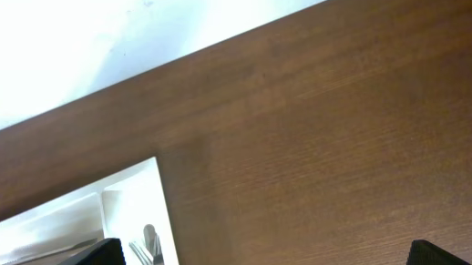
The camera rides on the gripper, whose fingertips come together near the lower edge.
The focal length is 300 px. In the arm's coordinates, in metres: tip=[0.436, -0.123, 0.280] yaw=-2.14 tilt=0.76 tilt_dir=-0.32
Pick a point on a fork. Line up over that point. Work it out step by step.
Fork: at (142, 255)
Where the gripper would land: (318, 242)
Offset right in the image ~ -0.241 m
Offset up in the image ~ -0.019 m
Image right, in the arm's axes = (cos(yaw), sin(yaw)) = (cos(-2.14), sin(-2.14)) = (-0.539, -0.842)
Image up, in the arm's axes = (-sin(yaw), cos(yaw)) = (0.842, -0.539)
Move = offset right * image right + offset up * image up = -0.241 * (-0.539, -0.842) + (-0.019) * (0.842, -0.539) = (0.114, 0.213) m
Target = tip + move = (0.436, -0.123) + (0.114, 0.213) = (0.550, 0.090) m
Distance to move = sqrt(0.114**2 + 0.213**2) = 0.242 m
Already lined up (within 0.02 m)? 0.242 >= 0.02, so no
